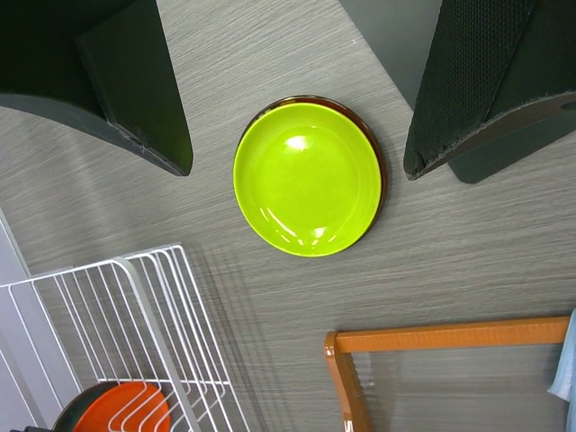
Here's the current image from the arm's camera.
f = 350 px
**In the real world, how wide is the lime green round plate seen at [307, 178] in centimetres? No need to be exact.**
15 cm

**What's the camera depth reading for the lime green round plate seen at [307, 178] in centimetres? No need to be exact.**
35 cm

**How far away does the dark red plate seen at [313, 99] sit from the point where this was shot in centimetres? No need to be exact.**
32 cm

